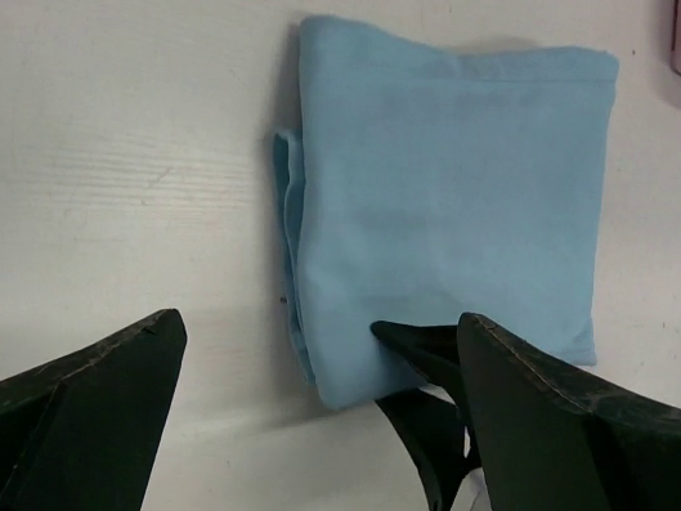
| true distance the spot at pixel <160, 175> to the trousers at <449, 185> | 0.200 metres |
| distance camera to the spot at pixel <475, 349> | 0.132 metres |
| the trousers at <449, 185> distance to camera | 0.369 metres |
| depth of the spot at pixel <401, 58> | 0.332 metres |
| true distance the spot at pixel <250, 260> to the spot at pixel <283, 367> | 0.075 metres |
| 3D dist the spot at pixel <134, 502> to the spot at pixel <475, 349> | 0.092 metres |
| d(the spot at pixel <156, 403>, the spot at pixel <401, 58>) | 0.276 metres |
| estimated depth of the spot at pixel <283, 367> | 0.332 metres |
